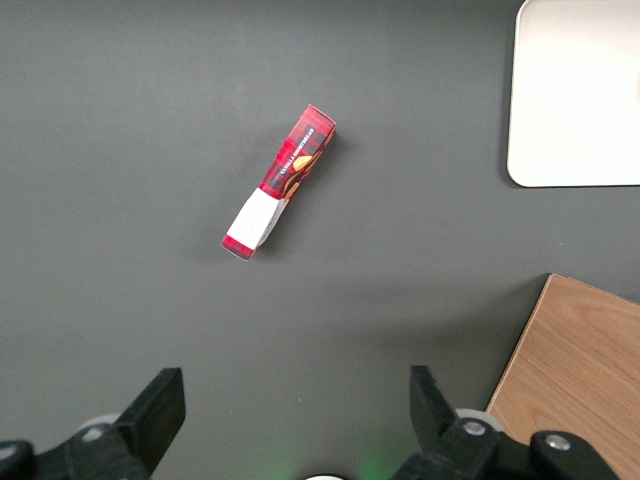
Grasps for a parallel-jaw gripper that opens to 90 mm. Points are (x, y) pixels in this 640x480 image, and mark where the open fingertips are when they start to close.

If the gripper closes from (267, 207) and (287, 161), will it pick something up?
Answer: No

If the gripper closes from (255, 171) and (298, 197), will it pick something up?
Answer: Yes

